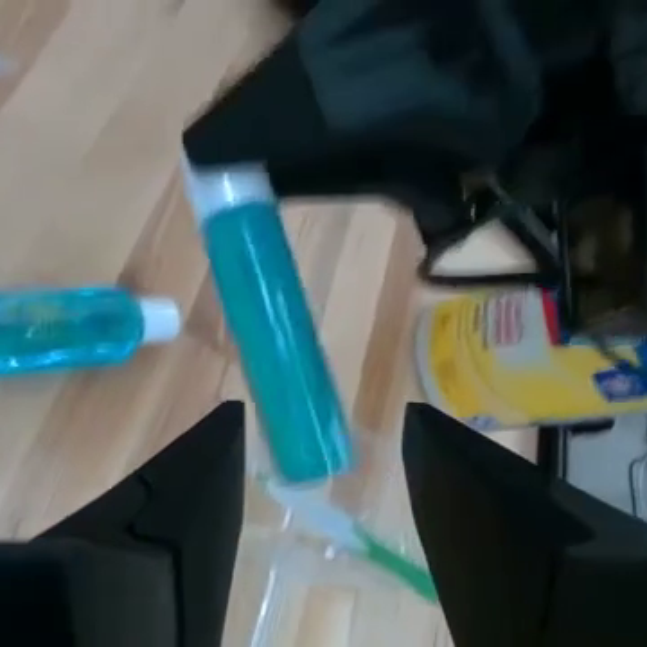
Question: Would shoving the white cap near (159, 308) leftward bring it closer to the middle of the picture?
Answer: no

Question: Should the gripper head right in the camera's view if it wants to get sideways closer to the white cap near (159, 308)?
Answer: no

